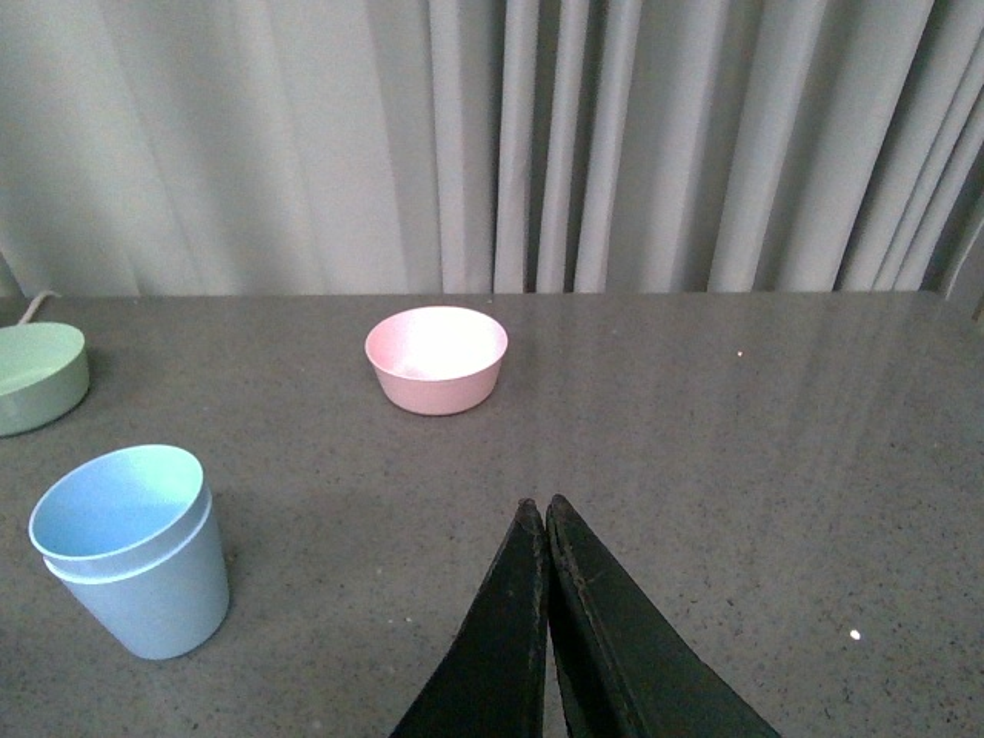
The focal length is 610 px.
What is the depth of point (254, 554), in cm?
38.6
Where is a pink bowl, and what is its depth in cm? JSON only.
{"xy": [435, 357], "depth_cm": 56.8}
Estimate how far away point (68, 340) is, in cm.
54.3
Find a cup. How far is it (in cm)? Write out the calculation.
Pixel: (125, 529)
Endpoints: (101, 457), (167, 657)
Size in pixels = sqrt((167 - 101)**2 + (657 - 457)**2) = 211 px
True size ~ 11.1 cm
Depth = focal length * true size / size in pixels = 610 * 11.1 / 211 = 32.1 cm
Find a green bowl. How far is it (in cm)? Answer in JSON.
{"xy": [42, 354], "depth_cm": 55.0}
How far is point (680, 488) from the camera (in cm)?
43.3
